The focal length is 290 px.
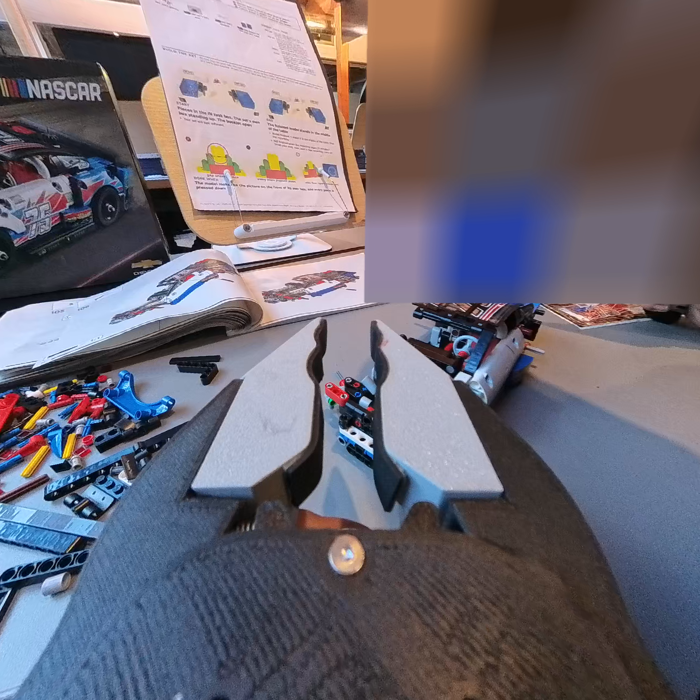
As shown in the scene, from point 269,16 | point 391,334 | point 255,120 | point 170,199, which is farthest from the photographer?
point 170,199

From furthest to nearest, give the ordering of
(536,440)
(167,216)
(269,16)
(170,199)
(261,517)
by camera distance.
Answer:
(167,216) → (170,199) → (269,16) → (536,440) → (261,517)

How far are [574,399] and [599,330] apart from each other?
0.498ft

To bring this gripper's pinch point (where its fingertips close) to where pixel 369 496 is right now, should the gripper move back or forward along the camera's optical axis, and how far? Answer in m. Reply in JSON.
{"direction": "forward", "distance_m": 0.031}

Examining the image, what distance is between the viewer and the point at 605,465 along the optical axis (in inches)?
7.90

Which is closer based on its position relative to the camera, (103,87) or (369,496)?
(369,496)

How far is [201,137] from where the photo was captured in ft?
1.429

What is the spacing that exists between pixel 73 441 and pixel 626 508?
369 millimetres

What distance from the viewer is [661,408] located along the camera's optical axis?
0.243 meters

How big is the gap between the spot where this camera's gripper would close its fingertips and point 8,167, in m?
0.517

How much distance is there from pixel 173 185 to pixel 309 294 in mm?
247

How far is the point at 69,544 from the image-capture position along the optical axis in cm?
15.6

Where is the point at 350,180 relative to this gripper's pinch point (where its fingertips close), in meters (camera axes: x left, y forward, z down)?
(-0.001, 0.423, -0.317)

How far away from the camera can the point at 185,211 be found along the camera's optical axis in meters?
0.425

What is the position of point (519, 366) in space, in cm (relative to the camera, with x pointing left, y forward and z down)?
(-14.5, 25.1, 1.4)

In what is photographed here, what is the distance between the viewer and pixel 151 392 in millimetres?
263

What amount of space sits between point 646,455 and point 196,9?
80.2cm

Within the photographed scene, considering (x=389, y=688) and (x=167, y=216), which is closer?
(x=389, y=688)

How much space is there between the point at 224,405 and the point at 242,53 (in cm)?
65.5

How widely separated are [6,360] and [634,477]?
52.2 centimetres

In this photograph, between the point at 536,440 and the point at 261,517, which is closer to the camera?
the point at 261,517

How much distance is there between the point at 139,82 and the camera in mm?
1190

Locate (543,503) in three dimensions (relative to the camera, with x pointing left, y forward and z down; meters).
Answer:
(-0.040, 0.061, 0.032)

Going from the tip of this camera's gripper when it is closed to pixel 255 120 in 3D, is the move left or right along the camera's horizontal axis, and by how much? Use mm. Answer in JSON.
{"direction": "left", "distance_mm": 154}

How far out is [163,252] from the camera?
0.479 m

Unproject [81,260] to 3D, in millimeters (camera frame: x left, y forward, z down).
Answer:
(401, 438, -133)

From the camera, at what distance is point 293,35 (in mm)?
547
